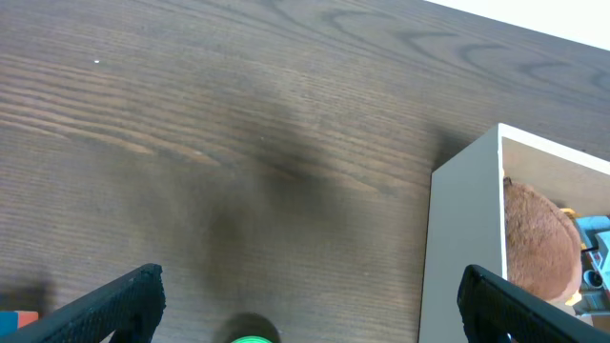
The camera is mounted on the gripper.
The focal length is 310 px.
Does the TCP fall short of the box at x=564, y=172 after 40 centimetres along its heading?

No.

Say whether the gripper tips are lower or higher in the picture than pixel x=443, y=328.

Higher.

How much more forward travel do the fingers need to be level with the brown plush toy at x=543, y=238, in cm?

12.7 centimetres.

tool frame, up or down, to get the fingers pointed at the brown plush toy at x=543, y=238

Down.

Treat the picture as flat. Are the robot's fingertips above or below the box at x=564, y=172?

Below.

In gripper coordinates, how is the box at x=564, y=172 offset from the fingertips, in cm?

Right 23.7 centimetres, down 5.3 centimetres and forward 18.3 centimetres.

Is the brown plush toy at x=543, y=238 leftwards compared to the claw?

No.

